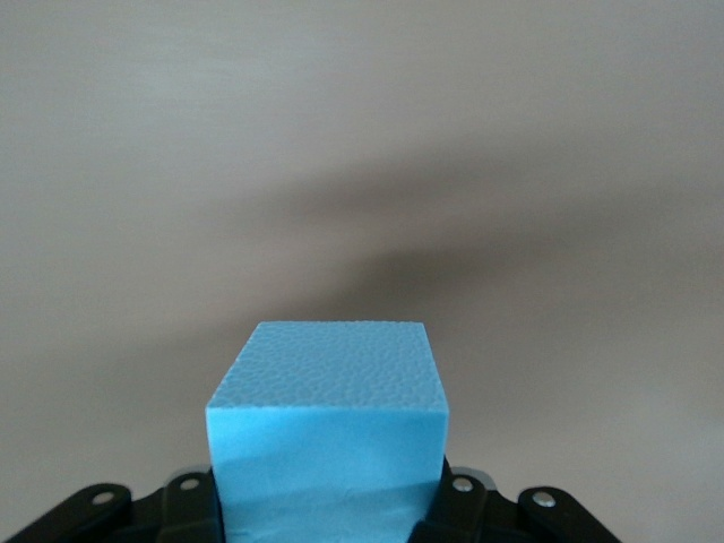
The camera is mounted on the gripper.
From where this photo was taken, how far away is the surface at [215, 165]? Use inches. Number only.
10.9
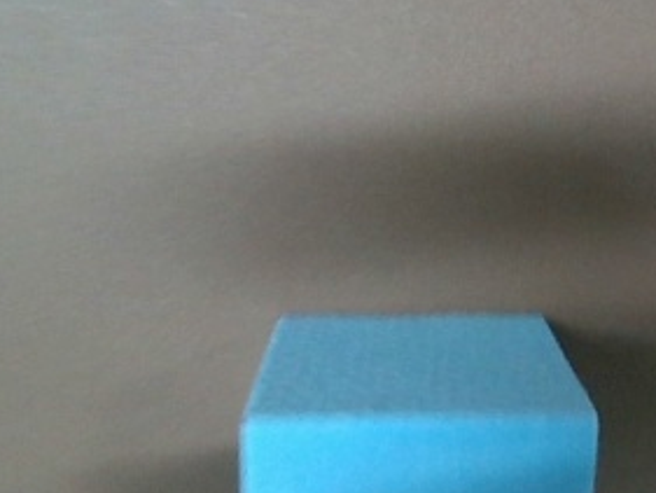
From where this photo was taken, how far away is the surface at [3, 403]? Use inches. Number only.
8.2
